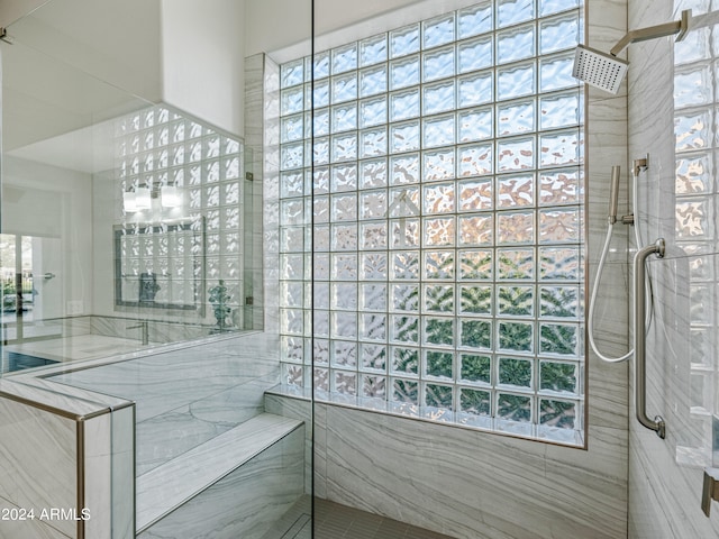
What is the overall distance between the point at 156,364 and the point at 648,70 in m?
1.79

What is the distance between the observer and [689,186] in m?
0.75

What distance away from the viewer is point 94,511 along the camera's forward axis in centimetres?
75

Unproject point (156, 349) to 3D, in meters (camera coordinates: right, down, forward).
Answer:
(-0.68, 0.27, 1.15)

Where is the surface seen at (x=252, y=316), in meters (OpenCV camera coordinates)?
(-0.39, 0.17, 1.25)

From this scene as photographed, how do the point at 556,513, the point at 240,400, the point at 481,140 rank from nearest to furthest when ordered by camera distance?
the point at 240,400 → the point at 556,513 → the point at 481,140

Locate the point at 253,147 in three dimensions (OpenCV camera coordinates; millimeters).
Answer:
(-373, -428, 1211)

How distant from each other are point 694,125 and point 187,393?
1457 mm

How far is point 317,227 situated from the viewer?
201cm

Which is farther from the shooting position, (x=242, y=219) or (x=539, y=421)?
(x=539, y=421)

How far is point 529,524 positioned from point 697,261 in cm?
128

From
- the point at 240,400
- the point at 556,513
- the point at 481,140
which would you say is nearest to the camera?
the point at 240,400

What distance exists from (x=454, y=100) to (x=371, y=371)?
1467mm

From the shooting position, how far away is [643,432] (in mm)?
1112

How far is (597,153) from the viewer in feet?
4.46

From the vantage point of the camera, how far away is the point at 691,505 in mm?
710

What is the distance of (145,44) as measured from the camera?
1251mm

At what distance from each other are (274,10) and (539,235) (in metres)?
1.37

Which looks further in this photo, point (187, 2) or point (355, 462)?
point (355, 462)

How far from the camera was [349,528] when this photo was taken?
1586mm

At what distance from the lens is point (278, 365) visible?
1168mm

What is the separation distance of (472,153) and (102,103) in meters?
1.62
